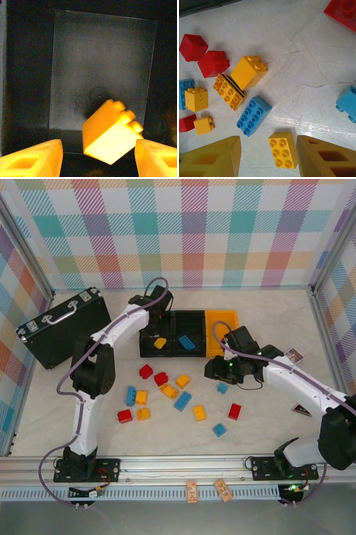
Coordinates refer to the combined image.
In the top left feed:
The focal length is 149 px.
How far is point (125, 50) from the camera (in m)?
0.144
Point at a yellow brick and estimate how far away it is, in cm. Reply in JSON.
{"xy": [108, 132], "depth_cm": 11.3}
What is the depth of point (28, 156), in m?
0.070
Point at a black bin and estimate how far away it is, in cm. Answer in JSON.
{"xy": [92, 56], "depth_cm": 14.5}
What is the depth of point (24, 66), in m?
0.099
